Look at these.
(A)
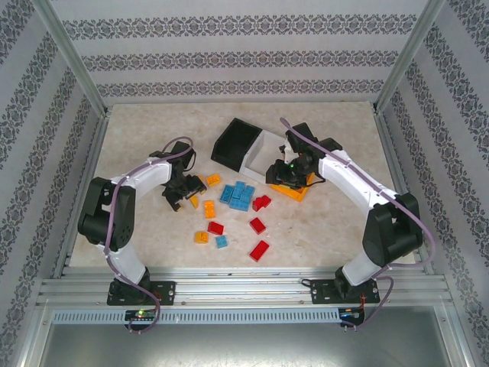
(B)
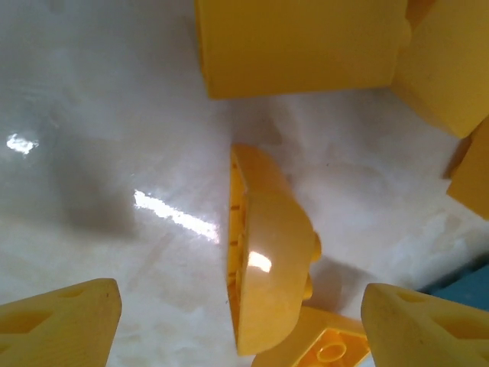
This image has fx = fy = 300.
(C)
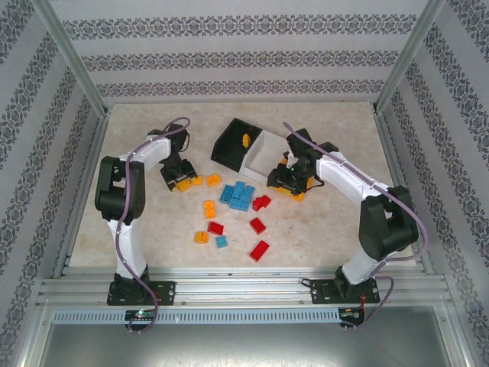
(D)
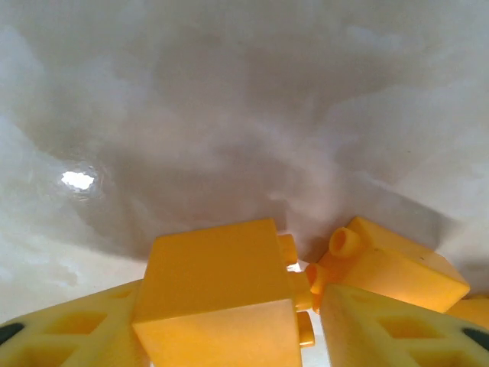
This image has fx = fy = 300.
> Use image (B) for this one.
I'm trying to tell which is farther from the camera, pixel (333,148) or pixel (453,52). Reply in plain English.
As for pixel (333,148) and pixel (453,52), the farther away is pixel (333,148).
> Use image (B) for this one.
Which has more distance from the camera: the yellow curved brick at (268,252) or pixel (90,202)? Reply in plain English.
Comparing how far pixel (90,202) and the yellow curved brick at (268,252) are from the camera, the farther is pixel (90,202).
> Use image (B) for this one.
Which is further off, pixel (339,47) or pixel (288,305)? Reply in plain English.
Comparing pixel (339,47) with pixel (288,305), the object at greater depth is pixel (288,305).
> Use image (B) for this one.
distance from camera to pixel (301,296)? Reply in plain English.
Along the camera's viewing axis, pixel (301,296) is 8.9 centimetres out.
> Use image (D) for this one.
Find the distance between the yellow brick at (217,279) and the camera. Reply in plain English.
The estimated depth of the yellow brick at (217,279) from the camera is 7.5 centimetres.
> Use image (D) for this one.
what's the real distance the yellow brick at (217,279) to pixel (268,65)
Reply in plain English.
From the yellow brick at (217,279) to pixel (268,65) it is 5.4 centimetres.
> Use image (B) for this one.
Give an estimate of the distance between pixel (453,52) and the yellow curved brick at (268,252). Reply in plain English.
The actual distance between pixel (453,52) and the yellow curved brick at (268,252) is close to 7.1 centimetres.
